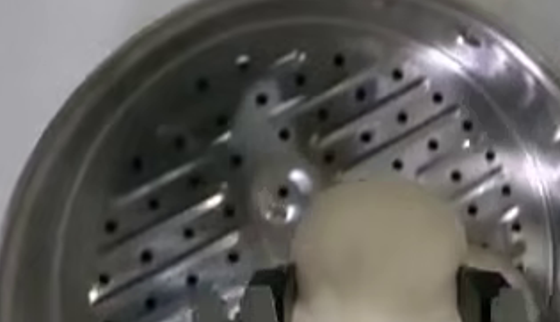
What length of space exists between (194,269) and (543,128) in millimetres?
206

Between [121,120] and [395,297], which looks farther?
[121,120]

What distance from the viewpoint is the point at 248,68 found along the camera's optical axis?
0.33 m

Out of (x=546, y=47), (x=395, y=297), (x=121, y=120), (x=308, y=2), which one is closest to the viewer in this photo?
(x=395, y=297)

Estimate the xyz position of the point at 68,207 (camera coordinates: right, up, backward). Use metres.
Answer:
(-0.104, -0.023, -0.307)

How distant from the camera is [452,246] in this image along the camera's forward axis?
230mm

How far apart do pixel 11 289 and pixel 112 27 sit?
272 mm

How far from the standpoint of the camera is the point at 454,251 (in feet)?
0.76

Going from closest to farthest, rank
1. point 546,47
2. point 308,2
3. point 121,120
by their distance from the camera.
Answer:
point 308,2, point 121,120, point 546,47

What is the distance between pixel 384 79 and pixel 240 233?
0.12 m

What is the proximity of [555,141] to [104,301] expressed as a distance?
25.5 cm

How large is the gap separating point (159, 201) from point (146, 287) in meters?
0.05

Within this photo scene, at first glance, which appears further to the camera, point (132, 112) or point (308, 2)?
point (132, 112)

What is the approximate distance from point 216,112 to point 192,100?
0.01 meters

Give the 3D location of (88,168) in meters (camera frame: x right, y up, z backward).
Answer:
(-0.096, -0.003, -0.310)

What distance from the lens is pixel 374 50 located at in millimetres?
336

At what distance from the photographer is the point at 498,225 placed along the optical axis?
1.130 ft

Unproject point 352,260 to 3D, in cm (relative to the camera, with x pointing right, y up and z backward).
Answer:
(2.9, -3.9, -22.9)

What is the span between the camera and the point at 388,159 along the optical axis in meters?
0.34

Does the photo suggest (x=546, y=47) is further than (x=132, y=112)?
Yes

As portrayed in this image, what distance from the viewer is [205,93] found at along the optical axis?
0.33m

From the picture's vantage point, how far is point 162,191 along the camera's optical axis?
1.064 feet

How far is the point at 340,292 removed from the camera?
0.748 feet
